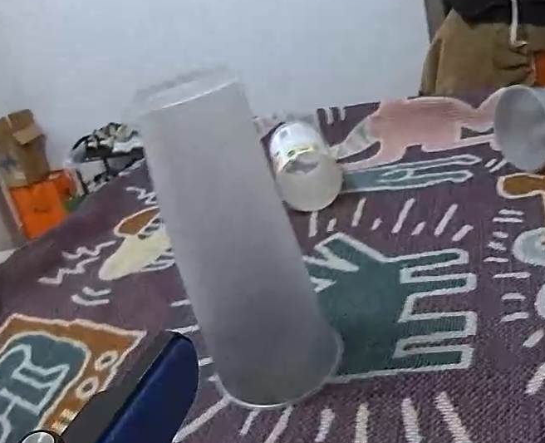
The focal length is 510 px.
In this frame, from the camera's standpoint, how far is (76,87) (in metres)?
2.366

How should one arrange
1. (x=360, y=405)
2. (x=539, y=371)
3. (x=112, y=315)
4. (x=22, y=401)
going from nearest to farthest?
(x=539, y=371) → (x=360, y=405) → (x=22, y=401) → (x=112, y=315)

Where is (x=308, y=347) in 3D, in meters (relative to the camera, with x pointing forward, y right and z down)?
(0.291, 0.019, 0.073)

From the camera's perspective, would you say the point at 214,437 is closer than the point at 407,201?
Yes

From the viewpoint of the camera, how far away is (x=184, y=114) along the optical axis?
0.762 ft

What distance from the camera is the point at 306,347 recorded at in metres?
0.290

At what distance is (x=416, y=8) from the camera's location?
1.672 metres

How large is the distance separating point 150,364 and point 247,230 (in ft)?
0.524

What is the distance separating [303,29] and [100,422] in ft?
6.348

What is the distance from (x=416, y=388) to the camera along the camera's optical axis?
0.871 ft

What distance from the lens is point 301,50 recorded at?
74.81 inches

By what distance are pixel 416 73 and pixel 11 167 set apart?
218.3cm

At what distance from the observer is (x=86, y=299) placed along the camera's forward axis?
18.27 inches

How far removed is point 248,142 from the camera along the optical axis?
253 millimetres

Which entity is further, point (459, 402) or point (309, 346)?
point (309, 346)

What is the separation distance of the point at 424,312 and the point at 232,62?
73.29 inches

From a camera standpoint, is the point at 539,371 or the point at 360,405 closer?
the point at 539,371

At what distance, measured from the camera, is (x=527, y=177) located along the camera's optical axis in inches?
17.28

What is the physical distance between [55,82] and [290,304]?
2518 millimetres

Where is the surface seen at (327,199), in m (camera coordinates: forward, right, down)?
(0.496, 0.054, -0.021)

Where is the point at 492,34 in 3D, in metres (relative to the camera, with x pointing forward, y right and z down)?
(1.019, 0.480, -0.424)

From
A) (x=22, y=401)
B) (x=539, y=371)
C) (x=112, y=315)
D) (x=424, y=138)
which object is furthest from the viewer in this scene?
(x=424, y=138)

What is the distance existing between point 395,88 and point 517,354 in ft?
5.652
